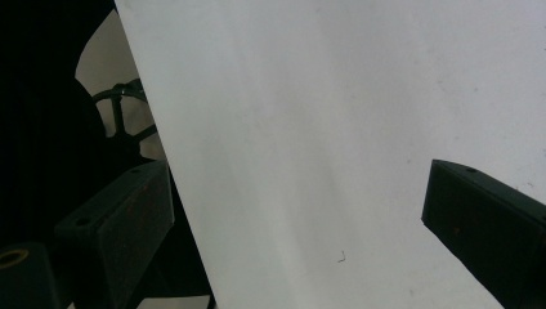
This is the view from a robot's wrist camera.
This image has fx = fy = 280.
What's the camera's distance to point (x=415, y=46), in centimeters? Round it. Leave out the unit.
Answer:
19
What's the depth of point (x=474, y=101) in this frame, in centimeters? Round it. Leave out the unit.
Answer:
19
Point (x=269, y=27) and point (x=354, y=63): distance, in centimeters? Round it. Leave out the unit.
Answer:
7
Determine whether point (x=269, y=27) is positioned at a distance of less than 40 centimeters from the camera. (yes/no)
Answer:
Yes.
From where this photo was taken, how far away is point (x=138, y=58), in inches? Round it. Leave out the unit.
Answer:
8
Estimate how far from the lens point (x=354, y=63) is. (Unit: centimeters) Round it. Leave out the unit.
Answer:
19
